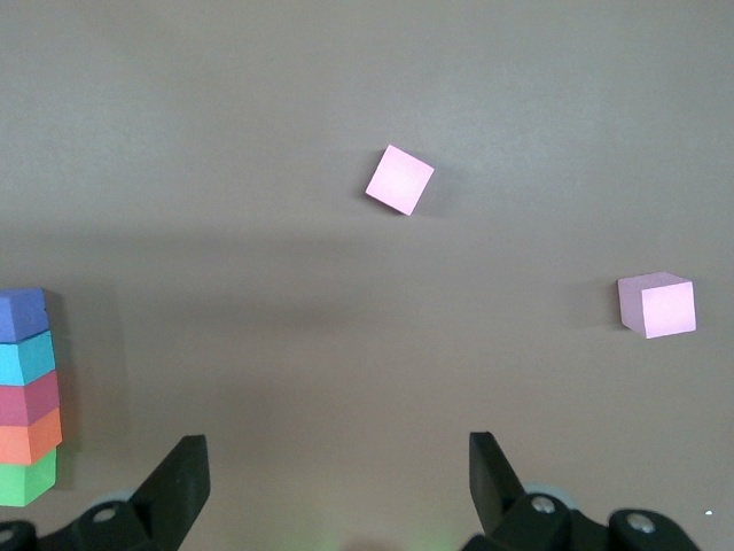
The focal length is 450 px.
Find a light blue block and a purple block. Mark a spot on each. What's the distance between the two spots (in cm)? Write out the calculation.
Light blue block: pixel (26, 361), depth: about 59.7 cm
Purple block: pixel (656, 301), depth: about 52.5 cm
Gap in the image plane: about 81.3 cm
Depth gap = 59.7 - 52.5 = 7.2 cm
Total distance = sqrt(gap in the image plane^2 + depth gap^2) = sqrt(81.3^2 + 7.2^2) = 81.6 cm
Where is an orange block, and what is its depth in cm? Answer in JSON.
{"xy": [24, 444], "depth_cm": 60.3}
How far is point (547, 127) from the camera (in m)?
0.547
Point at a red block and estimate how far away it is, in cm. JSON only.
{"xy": [24, 404], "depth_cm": 59.4}
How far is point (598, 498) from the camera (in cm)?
64.6
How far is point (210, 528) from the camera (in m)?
0.689
